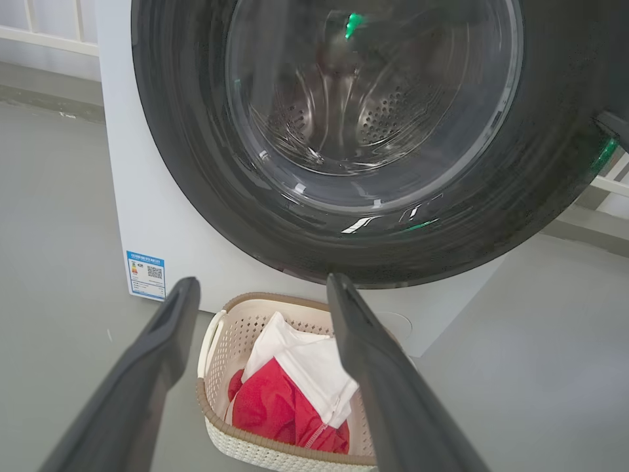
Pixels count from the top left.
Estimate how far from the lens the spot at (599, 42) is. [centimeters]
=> 32.5 centimeters
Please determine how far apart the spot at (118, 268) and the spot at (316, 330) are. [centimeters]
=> 40.5 centimeters
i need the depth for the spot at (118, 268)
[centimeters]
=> 58.4 centimeters
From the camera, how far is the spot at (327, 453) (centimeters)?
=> 37.7 centimeters
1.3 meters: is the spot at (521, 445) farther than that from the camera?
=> no
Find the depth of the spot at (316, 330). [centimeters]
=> 52.6 centimeters
